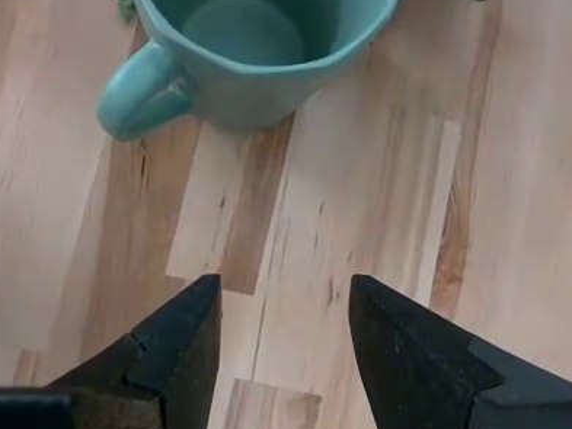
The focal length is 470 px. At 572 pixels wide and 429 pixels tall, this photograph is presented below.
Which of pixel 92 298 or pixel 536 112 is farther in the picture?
pixel 536 112

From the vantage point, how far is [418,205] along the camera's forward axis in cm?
24.8

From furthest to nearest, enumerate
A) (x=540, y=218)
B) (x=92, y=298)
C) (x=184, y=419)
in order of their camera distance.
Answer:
(x=540, y=218)
(x=92, y=298)
(x=184, y=419)

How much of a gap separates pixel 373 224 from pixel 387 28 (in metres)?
0.105

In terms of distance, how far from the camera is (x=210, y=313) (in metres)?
0.085

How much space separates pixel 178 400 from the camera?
5.9 cm

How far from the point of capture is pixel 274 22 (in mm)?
238

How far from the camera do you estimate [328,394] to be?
23.0 centimetres

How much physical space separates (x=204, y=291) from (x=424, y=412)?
0.147 ft

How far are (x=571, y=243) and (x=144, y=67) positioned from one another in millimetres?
235

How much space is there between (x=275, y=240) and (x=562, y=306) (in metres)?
0.155

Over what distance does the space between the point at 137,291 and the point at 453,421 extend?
0.178 meters

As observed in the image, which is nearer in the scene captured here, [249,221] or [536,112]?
[249,221]

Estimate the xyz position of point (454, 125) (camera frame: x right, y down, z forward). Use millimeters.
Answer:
(88, -47, 255)

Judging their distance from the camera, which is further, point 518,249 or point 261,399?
point 518,249

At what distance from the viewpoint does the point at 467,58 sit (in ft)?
0.854

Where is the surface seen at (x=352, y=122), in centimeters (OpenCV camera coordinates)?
(3.4, -4.7, 24.5)

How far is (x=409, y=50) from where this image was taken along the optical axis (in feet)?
0.836

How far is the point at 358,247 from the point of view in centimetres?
24.0

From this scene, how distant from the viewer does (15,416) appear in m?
0.033

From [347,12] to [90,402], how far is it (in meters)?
0.181

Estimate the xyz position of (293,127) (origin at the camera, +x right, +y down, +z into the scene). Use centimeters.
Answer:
(0.3, -4.4, 24.0)

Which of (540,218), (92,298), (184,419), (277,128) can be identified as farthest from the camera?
(540,218)
